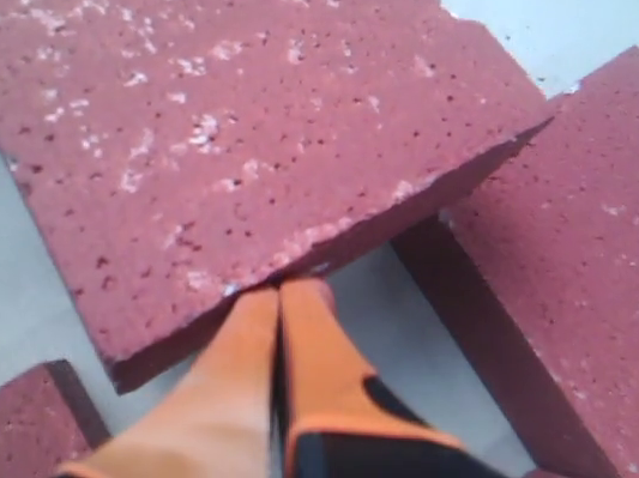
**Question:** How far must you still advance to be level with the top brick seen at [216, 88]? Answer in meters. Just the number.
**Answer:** 0.020

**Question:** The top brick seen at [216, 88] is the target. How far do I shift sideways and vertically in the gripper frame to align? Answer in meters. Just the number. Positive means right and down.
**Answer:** [-0.014, -0.044]

